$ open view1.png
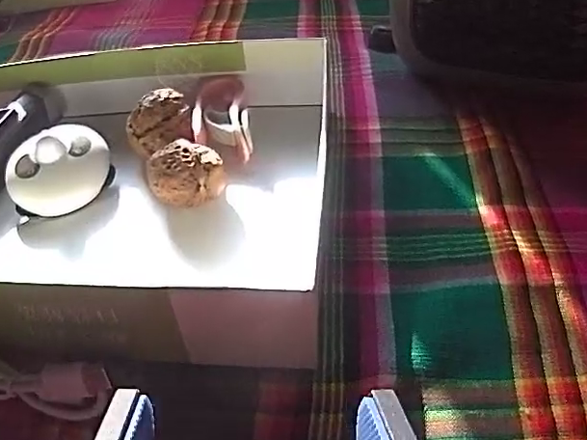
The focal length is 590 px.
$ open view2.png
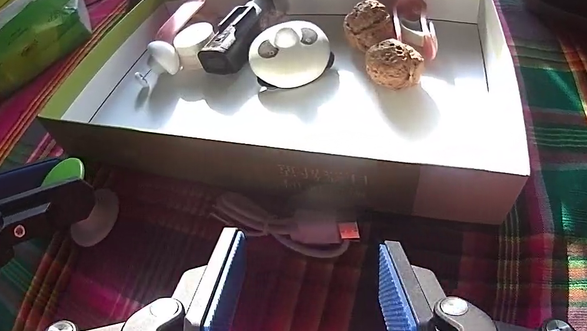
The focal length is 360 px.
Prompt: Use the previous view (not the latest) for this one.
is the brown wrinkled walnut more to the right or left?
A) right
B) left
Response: B

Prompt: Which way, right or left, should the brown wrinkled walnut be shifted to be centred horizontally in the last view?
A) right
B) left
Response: B

